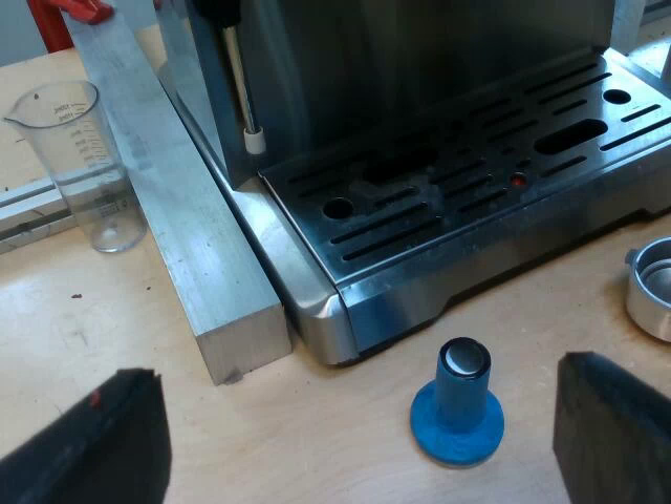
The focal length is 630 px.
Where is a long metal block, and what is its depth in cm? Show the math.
Location: (177, 211)
Edge pixels: (139, 201), (209, 172)
Size in pixels = sqrt((209 - 139)**2 + (201 - 172)**2) = 76 px
True size ~ 5.0 cm
Distance from the camera = focal length * true size / size in pixels = 630 * 5.0 / 76 = 41.4 cm
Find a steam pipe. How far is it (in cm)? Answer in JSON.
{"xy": [240, 83], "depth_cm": 36.9}
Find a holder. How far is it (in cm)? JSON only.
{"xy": [652, 286], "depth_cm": 38.7}
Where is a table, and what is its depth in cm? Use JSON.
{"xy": [84, 315], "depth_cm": 42.5}
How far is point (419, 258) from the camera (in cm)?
36.8
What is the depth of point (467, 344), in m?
0.307
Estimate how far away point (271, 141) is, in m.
0.413
